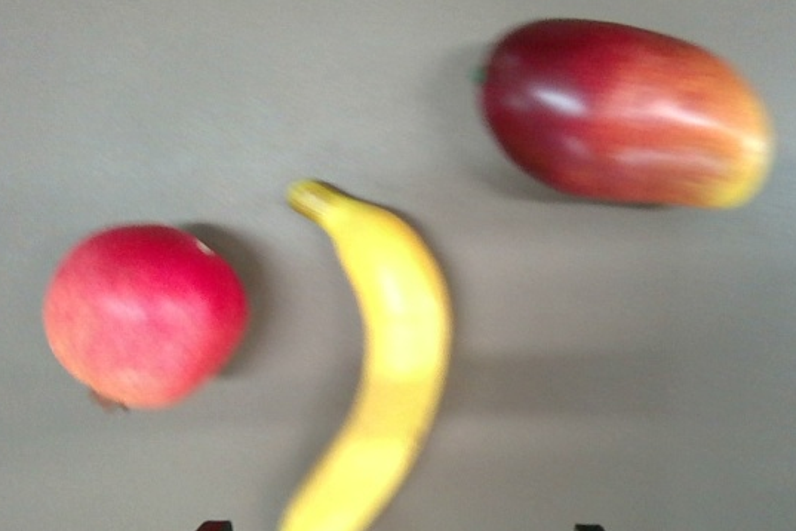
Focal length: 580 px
### Judging by the image, how wide do you think the plain red round fruit is (centimetres)?
7.5 centimetres

